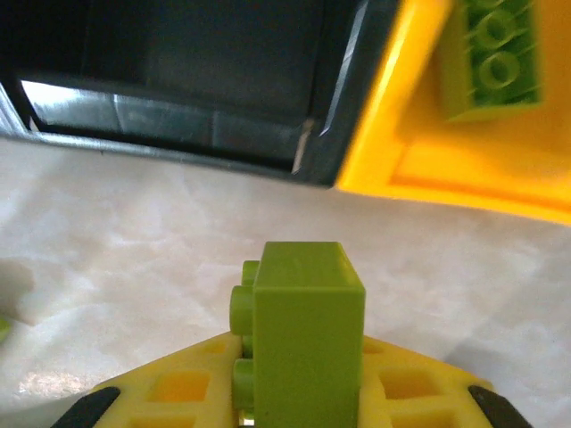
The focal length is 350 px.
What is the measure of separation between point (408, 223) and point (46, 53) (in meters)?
0.159

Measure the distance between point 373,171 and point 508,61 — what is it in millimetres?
77

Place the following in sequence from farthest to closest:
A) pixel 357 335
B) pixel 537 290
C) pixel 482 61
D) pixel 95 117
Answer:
pixel 537 290 → pixel 482 61 → pixel 95 117 → pixel 357 335

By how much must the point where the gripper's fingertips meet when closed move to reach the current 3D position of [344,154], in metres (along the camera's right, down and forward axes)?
(0.019, -0.056, 0.022)

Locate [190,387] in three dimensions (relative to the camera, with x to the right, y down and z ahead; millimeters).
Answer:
(-20, 35, 72)

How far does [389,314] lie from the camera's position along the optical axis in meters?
0.161

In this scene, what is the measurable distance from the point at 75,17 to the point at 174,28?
38 mm

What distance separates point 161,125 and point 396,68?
0.244 feet

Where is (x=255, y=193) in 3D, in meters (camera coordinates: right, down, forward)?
(-0.013, -0.011, 0.156)

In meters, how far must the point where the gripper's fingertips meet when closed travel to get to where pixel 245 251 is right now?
0.069

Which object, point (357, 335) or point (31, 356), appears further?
point (31, 356)

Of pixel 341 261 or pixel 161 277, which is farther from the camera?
pixel 161 277

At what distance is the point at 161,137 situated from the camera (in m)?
0.119

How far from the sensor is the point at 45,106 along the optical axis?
11.1cm

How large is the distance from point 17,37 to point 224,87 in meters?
0.072

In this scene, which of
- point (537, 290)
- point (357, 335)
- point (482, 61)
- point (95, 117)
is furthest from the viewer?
point (537, 290)

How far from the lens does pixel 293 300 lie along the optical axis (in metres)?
0.061

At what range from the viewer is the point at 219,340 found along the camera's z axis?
8.4 cm

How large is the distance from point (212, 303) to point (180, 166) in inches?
2.45

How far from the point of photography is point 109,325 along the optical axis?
15.3 cm

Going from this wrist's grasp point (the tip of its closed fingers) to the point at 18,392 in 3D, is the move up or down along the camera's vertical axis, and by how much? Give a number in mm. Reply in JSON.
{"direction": "down", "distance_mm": 40}

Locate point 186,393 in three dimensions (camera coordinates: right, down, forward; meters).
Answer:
(-0.020, 0.036, 0.072)

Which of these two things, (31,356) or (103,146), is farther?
(31,356)

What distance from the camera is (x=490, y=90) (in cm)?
13.8

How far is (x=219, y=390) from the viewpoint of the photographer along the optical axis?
0.063m

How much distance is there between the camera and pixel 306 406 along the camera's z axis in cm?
6.5

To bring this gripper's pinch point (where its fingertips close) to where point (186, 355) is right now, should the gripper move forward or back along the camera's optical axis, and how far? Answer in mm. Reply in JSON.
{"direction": "back", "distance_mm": 17}
